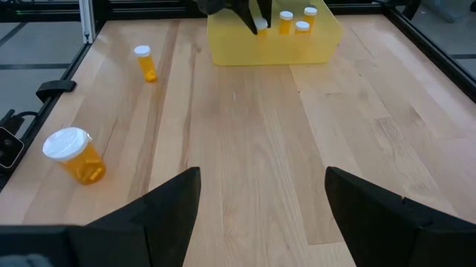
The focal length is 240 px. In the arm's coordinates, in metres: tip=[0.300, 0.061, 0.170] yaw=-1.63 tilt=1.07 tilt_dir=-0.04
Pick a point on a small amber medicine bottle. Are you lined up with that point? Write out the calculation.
Small amber medicine bottle: at (143, 49)
Where the gripper would land if lowered vertically: (253, 266)
Gap right in the image ≈ -0.177 m
Gap up in the image ≈ 0.312 m
Image right, in the arm's axes = (cos(yaw), sin(yaw)) = (cos(-1.63), sin(-1.63)) = (-0.059, -0.998)
Image up, in the arm's axes = (-sin(yaw), cos(yaw)) = (0.998, -0.059)
Move = gap right × image right + gap up × image up = -0.177 × (-0.059, -0.998) + 0.312 × (0.998, -0.059) = (0.322, 0.158) m
Goal = tip + move = (0.300, 0.061) + (0.322, 0.158) = (0.622, 0.219) m
Distance to move = √(0.322² + 0.158²) = 0.359 m
Lined up (within 0.02 m)? 0.359 ≥ 0.02, so no
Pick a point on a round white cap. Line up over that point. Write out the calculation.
Round white cap: at (65, 144)
Where the gripper would land if lowered vertically: (253, 266)
Gap right in the image ≈ -0.209 m
Gap up in the image ≈ 0.107 m
Image right, in the arm's axes = (cos(yaw), sin(yaw)) = (cos(-1.63), sin(-1.63)) = (-0.059, -0.998)
Image up, in the arm's axes = (-sin(yaw), cos(yaw)) = (0.998, -0.059)
Move = gap right × image right + gap up × image up = -0.209 × (-0.059, -0.998) + 0.107 × (0.998, -0.059) = (0.119, 0.202) m
Goal = tip + move = (0.300, 0.061) + (0.119, 0.202) = (0.419, 0.263) m
Distance to move = √(0.119² + 0.202²) = 0.234 m
Lined up before moving (within 0.02 m)? 0.234 ≥ 0.02, so no
